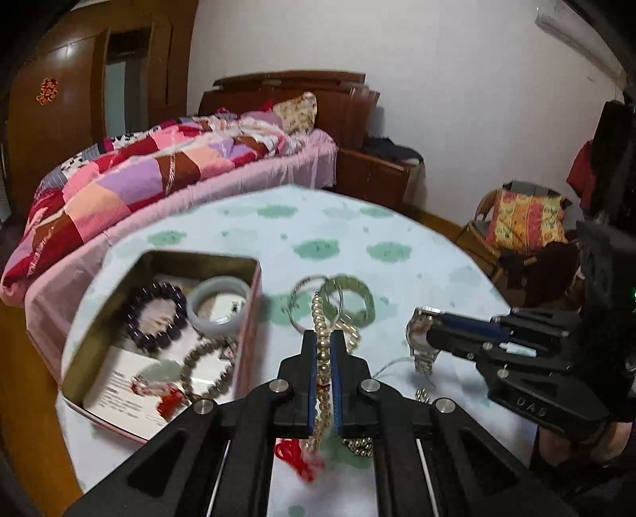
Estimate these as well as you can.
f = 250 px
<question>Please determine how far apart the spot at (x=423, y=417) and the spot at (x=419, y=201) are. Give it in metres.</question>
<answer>1.976 metres.</answer>
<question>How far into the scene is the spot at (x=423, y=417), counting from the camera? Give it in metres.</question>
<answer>0.065 metres.</answer>
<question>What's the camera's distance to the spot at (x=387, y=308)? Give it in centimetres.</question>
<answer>27.2 centimetres.</answer>
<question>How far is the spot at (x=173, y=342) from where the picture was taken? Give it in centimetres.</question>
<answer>19.9 centimetres.</answer>
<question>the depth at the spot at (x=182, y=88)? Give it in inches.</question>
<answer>86.9 inches.</answer>
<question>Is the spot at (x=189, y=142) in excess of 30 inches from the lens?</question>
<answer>Yes.</answer>
